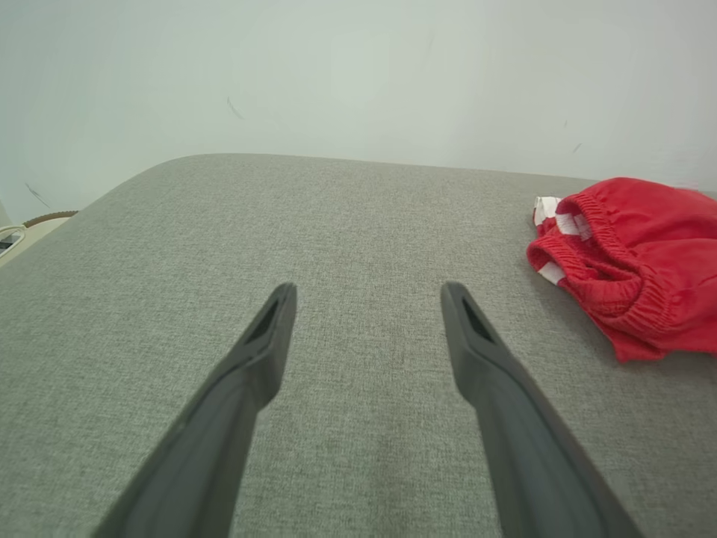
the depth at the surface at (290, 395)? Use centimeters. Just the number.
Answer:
17.9
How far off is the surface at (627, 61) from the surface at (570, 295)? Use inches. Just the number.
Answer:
18.7
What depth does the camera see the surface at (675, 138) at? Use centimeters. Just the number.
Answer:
53.8
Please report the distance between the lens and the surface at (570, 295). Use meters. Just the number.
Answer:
0.230
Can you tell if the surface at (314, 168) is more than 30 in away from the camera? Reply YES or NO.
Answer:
NO.
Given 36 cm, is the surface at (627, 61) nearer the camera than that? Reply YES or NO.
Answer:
NO.
